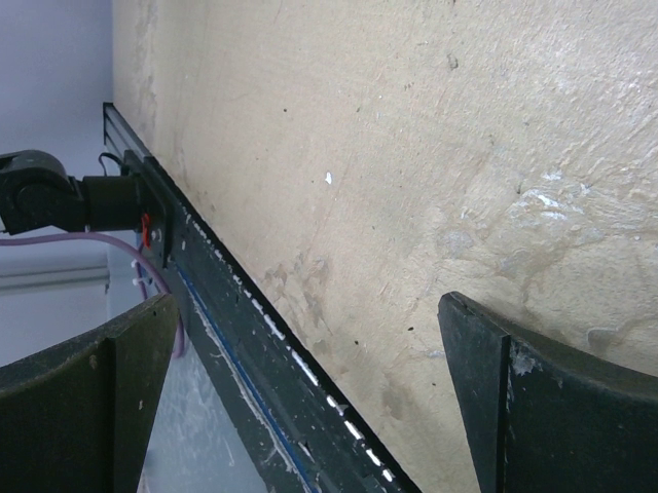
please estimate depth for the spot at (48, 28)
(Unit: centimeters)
Approximately 60.8 cm.
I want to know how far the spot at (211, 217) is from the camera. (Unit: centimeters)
Its depth is about 35.9 cm.
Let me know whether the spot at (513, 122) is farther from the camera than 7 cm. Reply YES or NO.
YES
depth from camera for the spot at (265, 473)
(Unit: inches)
11.5 in.
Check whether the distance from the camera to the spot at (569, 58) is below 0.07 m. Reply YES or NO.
NO
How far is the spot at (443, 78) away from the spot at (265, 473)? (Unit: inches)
About 10.4 in apart.
